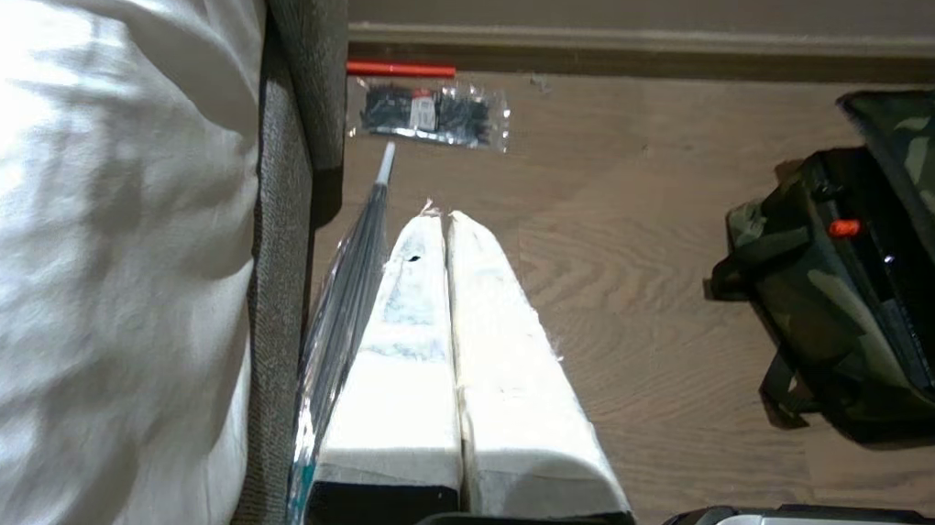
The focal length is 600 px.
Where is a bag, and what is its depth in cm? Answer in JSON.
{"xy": [848, 259], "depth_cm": 62.4}
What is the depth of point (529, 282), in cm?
75.9
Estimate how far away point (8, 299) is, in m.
0.172
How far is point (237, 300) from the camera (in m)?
0.357
